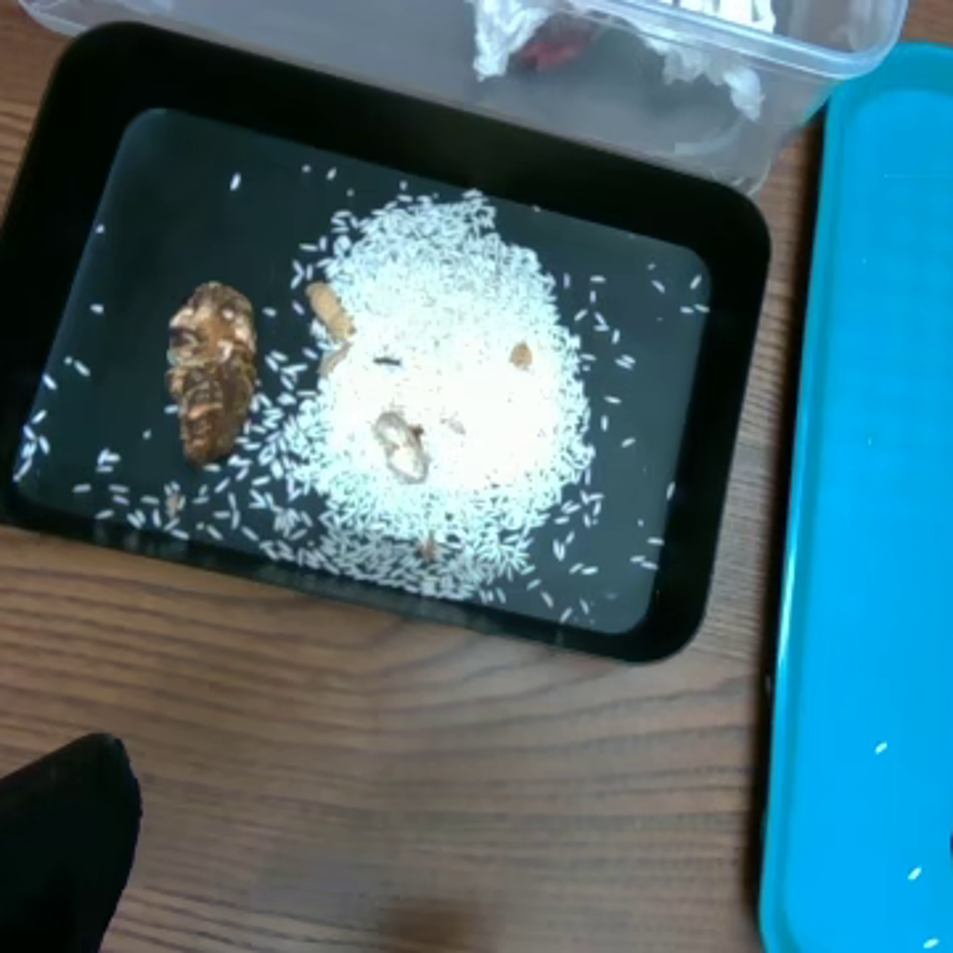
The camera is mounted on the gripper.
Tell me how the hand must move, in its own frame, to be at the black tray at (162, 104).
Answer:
left 0.155 m, then up 0.057 m, then forward 0.299 m
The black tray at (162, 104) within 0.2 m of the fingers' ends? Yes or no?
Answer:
no
